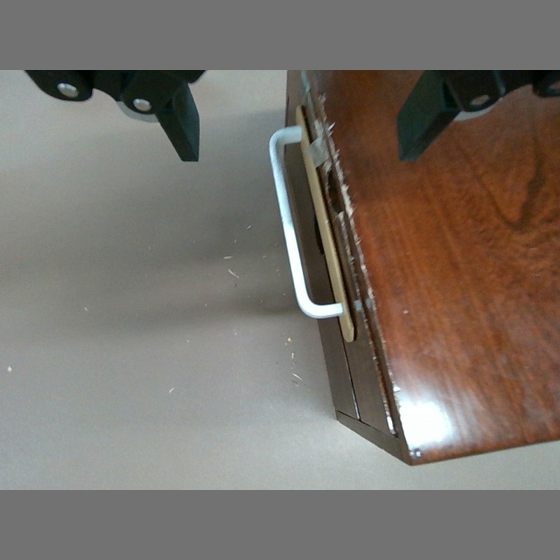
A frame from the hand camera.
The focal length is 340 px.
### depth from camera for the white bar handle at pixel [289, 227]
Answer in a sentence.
The range from the camera to the white bar handle at pixel [289, 227] is 26.5 cm.

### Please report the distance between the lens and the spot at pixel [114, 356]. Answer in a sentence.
The distance from the camera to the spot at pixel [114, 356] is 38.6 cm.

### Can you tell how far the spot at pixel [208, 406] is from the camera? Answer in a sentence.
The spot at pixel [208, 406] appears at a camera distance of 37.0 cm.

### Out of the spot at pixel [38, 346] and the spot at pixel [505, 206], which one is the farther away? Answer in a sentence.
Of the spot at pixel [38, 346] and the spot at pixel [505, 206], the more remote from the camera is the spot at pixel [38, 346].

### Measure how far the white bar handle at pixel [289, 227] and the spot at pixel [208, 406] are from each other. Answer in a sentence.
Taking depth into account, the white bar handle at pixel [289, 227] and the spot at pixel [208, 406] are 22.6 cm apart.

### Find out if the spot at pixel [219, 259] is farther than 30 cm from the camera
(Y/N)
Y

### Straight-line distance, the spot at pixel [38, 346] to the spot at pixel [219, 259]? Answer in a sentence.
The 3D distance between the spot at pixel [38, 346] and the spot at pixel [219, 259] comes to 23.1 cm.

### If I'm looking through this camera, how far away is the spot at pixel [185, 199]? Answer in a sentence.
Seen from the camera, the spot at pixel [185, 199] lies at a depth of 44.6 cm.

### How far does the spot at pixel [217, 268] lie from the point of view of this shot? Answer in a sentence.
Looking through the camera, the spot at pixel [217, 268] is about 41.7 cm away.

